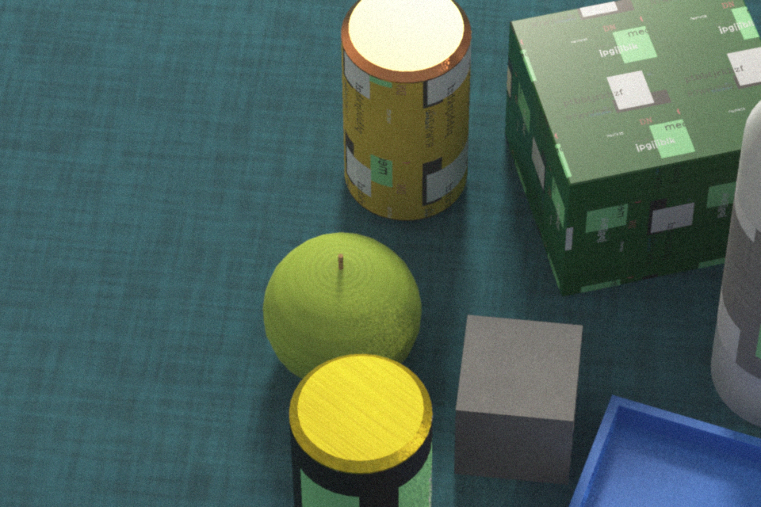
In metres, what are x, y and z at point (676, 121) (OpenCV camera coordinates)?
(0.149, -0.067, 1.520)

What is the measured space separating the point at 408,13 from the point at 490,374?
19.3 centimetres

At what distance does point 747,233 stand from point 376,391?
19.2cm

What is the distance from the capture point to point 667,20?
5.120 ft

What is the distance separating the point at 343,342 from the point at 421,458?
11.7cm

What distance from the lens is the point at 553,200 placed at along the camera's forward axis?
60.73 inches

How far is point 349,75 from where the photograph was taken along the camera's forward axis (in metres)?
1.528

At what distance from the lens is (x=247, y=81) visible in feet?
5.453

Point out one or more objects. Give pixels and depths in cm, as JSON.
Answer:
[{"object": "can", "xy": [406, 105], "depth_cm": 152.1}]

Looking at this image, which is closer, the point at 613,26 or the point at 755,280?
the point at 755,280

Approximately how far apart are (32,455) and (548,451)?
0.853ft

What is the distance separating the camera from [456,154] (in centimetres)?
157.4

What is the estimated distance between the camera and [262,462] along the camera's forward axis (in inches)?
59.53

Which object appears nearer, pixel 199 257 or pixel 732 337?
pixel 732 337

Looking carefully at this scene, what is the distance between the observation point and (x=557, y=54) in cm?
154.7

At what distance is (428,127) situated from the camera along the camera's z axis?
1538 millimetres

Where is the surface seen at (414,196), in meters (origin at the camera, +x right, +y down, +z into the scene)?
(0.018, -0.030, 1.581)
